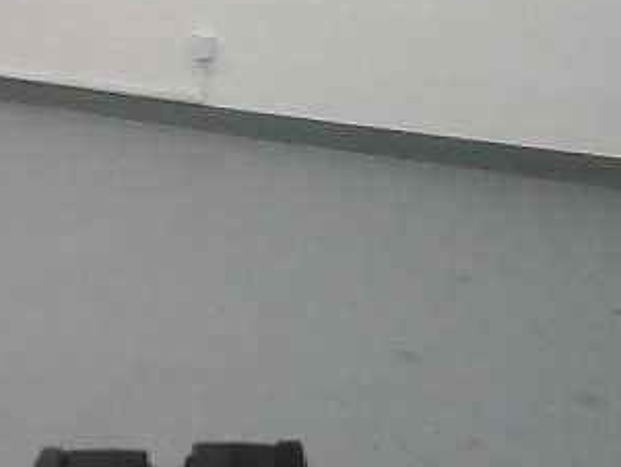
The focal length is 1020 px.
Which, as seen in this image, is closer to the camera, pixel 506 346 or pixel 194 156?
pixel 506 346

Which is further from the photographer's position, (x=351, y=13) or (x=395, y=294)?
(x=351, y=13)

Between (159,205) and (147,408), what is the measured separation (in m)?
1.09

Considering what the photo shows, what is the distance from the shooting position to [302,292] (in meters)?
2.40

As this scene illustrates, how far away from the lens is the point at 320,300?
7.728 feet

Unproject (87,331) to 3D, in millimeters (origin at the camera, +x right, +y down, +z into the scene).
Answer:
(-471, 209, 2120)

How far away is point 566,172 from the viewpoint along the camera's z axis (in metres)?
3.31

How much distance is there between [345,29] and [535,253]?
3.495 feet

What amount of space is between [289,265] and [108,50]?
1.49m

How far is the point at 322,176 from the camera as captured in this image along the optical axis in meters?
3.21

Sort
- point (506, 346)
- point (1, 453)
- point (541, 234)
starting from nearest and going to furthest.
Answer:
point (1, 453), point (506, 346), point (541, 234)

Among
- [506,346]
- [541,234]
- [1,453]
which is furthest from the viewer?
[541,234]

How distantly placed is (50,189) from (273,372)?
120.7cm

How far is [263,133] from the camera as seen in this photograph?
3.56 m

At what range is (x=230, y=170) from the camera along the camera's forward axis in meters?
3.20

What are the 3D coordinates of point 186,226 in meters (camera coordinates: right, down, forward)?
(-0.331, -0.019, 2.726)

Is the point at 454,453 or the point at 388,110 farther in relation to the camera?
the point at 388,110

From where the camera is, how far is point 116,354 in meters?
2.03

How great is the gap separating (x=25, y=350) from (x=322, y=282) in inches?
29.90

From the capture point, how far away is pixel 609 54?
317.4 centimetres

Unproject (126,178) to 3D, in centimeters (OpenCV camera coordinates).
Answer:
(-55.6, -16.7, 306.2)

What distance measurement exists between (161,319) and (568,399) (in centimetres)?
83.7

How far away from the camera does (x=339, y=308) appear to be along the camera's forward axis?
232.8cm
